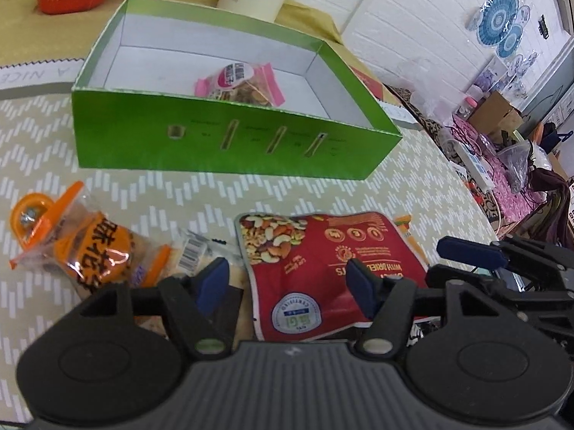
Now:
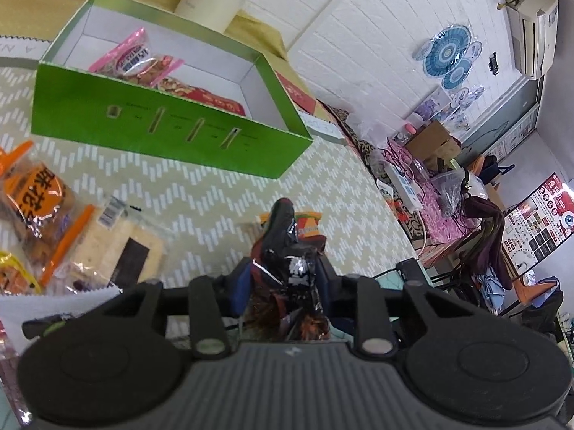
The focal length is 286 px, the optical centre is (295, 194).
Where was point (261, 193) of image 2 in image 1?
[351, 198]
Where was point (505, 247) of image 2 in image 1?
[570, 220]
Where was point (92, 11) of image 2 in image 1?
[127, 20]
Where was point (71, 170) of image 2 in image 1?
[135, 205]
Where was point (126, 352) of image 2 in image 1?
on the gripper
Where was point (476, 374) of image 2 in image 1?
on the gripper
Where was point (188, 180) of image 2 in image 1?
[272, 196]
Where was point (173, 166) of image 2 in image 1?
[253, 182]
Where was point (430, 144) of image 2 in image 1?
[492, 116]
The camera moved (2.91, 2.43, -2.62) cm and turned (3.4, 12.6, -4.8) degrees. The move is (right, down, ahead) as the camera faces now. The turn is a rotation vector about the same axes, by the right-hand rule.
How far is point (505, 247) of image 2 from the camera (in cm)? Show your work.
In image 1: (570, 220)
Lens distortion: too large to triangulate
Depth ≈ 208.1 cm
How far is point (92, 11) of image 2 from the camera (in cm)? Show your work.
In image 1: (127, 20)
Lens distortion: too large to triangulate
Depth ≈ 23.5 cm
